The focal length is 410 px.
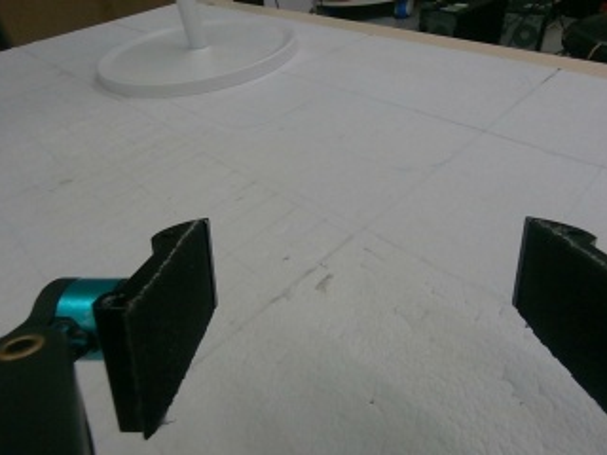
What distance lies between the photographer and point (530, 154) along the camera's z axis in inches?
9.45

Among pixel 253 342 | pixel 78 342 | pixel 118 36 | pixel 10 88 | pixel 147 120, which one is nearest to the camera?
pixel 78 342

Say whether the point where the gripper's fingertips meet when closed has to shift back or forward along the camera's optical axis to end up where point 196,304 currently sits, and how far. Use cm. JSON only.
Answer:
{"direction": "back", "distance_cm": 2.1}

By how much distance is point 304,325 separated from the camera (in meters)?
0.167

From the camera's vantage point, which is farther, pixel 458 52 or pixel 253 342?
pixel 458 52

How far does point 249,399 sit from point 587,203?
187 mm

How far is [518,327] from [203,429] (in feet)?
0.396

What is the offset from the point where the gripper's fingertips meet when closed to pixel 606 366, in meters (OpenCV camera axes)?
(0.041, 0.019, -0.040)

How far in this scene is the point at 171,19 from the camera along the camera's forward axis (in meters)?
0.611

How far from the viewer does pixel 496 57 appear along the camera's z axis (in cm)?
35.8

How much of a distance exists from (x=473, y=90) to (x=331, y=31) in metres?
0.226

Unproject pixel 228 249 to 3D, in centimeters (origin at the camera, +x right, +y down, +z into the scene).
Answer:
(-3.7, 1.1, 20.9)

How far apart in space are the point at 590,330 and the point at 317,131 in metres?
0.236

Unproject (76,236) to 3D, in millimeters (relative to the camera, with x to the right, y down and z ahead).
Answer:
(-125, 5, 233)

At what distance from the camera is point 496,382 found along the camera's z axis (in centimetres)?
13.9

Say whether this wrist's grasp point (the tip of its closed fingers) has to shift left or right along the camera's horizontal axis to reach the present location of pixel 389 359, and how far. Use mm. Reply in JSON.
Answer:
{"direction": "right", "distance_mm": 18}

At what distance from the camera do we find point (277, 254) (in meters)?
0.201

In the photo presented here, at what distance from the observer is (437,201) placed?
217mm

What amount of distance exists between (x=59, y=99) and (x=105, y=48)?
0.530 ft

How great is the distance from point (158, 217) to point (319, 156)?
0.344 ft

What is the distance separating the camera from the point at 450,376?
0.143m

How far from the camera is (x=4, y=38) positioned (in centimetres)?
149.1

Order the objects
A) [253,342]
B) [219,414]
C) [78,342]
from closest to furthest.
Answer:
[78,342], [219,414], [253,342]

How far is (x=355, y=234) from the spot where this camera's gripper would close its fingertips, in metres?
0.095

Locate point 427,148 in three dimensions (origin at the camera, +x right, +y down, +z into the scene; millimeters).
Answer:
(79, -50, 258)

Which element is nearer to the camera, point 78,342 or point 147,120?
point 78,342
